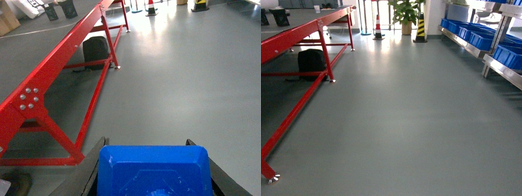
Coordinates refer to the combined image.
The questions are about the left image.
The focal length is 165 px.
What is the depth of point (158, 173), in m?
0.061
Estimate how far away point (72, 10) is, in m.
1.359
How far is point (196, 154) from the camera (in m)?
0.063
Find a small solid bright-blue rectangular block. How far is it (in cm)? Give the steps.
Location: (154, 171)
Opposite edges: (98, 170), (209, 170)
Size in pixels = 209 − 98 = 111 px
Real size ≈ 4.4 cm
Distance = focal length × real size / size in pixels = 165 × 4.4 / 111 = 6.5 cm
